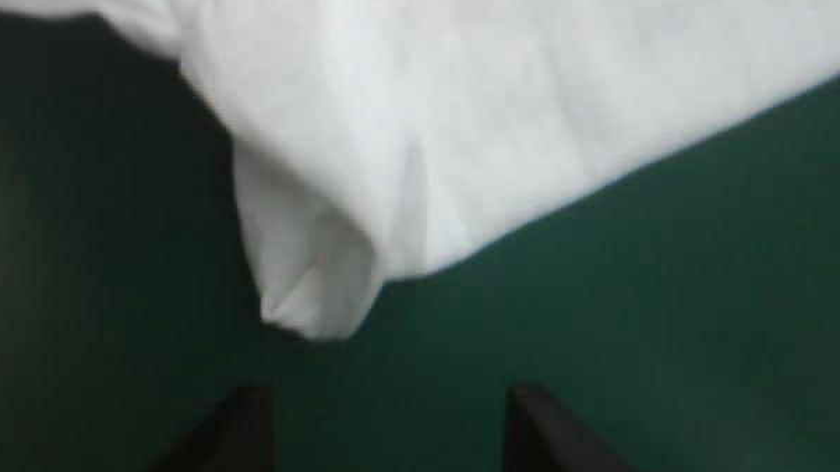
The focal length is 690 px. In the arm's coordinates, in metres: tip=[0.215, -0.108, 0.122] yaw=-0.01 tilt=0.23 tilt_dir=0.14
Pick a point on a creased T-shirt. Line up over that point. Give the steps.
Creased T-shirt: pixel (416, 104)
Spot straight below the gripper: (351, 330)
Gap right in the image ≈ 0.015 m
Gap up in the image ≈ 0.052 m
Image right, in the arm's axes = (cos(yaw), sin(yaw)) = (cos(-0.01), sin(-0.01)) = (1.000, -0.010)
Image up, in the arm's axes = (-sin(yaw), cos(yaw)) = (0.010, 1.000)
Move = gap right × image right + gap up × image up = 0.015 × (1.000, -0.010) + 0.052 × (0.010, 1.000) = (0.016, 0.052) m
New position = tip + move = (0.215, -0.108) + (0.016, 0.052) = (0.231, -0.056) m
Length of the move = √(0.016² + 0.052²) = 0.054 m
Lined up to begin with (within 0.02 m)? 0.054 ≥ 0.02, so no
